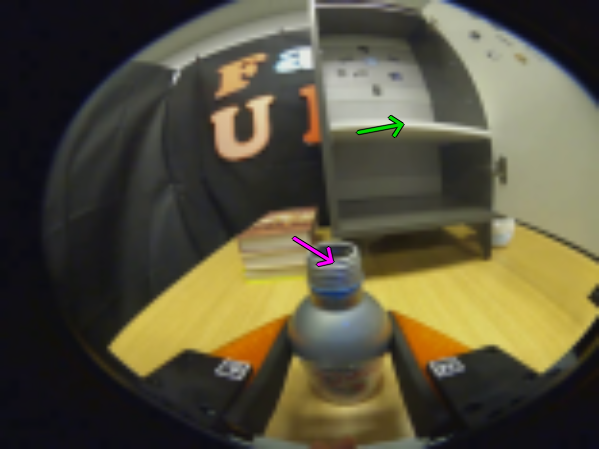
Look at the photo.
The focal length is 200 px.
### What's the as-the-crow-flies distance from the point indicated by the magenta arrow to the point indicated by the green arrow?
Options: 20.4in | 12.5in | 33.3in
12.5in

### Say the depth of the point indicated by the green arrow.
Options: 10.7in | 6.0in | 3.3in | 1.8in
10.7in

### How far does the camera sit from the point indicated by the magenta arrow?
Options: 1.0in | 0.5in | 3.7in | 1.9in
3.7in

